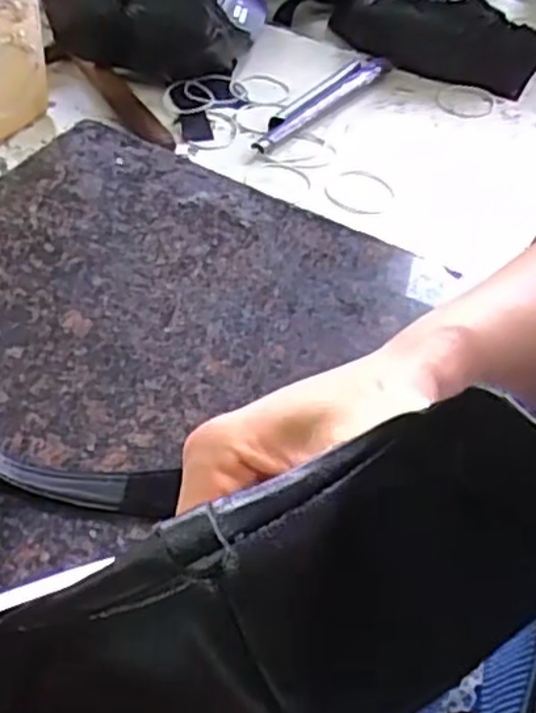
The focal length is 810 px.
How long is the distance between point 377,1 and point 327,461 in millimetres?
730

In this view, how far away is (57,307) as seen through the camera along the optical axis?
1.690 feet

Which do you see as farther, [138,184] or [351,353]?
[138,184]

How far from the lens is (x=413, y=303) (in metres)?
0.537

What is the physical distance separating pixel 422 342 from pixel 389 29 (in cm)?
57.6

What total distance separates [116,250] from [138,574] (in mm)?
401

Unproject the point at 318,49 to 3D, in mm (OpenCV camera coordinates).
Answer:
(51, -312, 813)

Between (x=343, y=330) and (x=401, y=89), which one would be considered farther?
(x=401, y=89)

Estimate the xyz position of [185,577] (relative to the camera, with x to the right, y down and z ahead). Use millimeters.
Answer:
(-17, 46, 171)

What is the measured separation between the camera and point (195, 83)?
73.1 centimetres

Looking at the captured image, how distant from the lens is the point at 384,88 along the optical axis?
0.761m

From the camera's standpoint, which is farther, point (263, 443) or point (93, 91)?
point (93, 91)

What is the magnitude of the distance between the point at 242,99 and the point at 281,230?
0.217 meters

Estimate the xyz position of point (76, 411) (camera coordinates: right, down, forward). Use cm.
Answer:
(-10.9, 3.1, 46.1)

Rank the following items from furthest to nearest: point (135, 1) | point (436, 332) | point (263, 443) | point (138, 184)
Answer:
point (135, 1) → point (138, 184) → point (436, 332) → point (263, 443)

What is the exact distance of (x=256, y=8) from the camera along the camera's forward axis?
32.79 inches

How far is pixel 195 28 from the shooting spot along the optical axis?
0.681 meters

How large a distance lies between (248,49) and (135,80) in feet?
0.389

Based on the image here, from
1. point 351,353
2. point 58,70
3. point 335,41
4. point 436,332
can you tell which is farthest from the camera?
point 335,41

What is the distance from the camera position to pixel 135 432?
45.4cm

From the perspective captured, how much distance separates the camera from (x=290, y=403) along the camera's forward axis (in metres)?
0.286

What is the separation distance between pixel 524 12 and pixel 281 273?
65.1cm

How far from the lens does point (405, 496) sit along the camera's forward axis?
0.191 m
